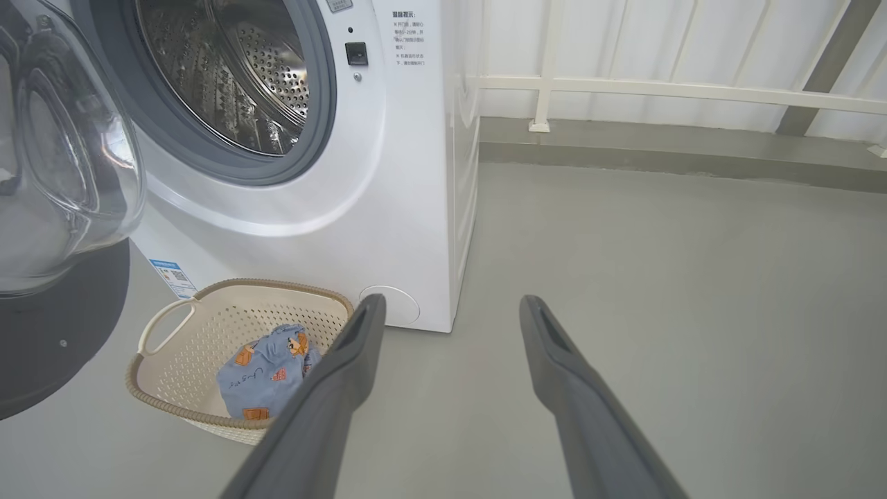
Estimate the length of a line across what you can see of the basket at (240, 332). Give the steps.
Physical span ≈ 24.1 cm
Opposite edges: (182, 418), (275, 281)
Apparent span = √((275 - 182)² + (418 - 281)²) = 166 px
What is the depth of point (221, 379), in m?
0.51
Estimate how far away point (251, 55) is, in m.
0.65
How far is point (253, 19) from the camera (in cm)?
63.7
